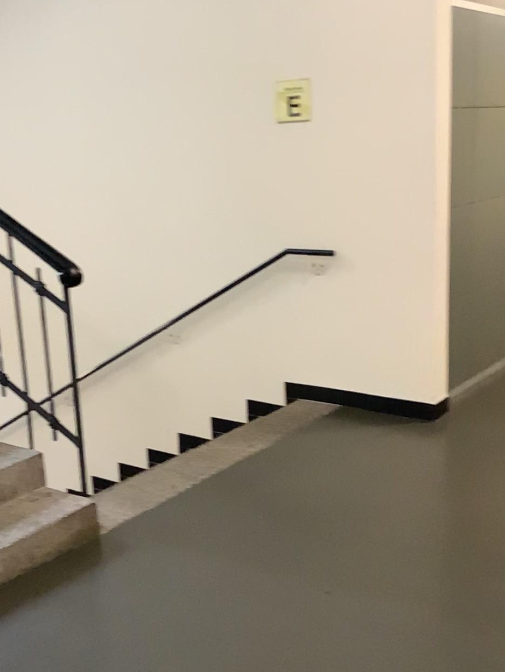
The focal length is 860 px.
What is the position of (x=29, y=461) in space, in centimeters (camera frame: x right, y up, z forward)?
(-93, -52, 355)

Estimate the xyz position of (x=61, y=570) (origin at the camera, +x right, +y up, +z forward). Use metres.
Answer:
(-0.69, -0.85, 3.09)

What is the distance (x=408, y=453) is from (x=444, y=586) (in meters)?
1.26

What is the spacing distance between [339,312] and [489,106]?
1520 millimetres

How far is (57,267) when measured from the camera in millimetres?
3255

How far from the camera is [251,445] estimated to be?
13.9ft

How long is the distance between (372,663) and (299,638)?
0.80 feet

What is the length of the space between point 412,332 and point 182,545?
6.13 feet

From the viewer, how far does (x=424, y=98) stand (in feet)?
13.8

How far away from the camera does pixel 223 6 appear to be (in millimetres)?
4779

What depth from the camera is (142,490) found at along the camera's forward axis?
12.3 ft

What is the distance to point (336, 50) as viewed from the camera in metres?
4.39

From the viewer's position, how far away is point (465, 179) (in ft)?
16.1

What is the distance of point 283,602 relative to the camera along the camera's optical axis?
9.18ft

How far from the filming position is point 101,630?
8.77 feet

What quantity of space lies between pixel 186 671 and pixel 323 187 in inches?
112

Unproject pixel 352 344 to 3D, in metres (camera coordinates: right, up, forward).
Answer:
(0.55, -0.05, 4.74)
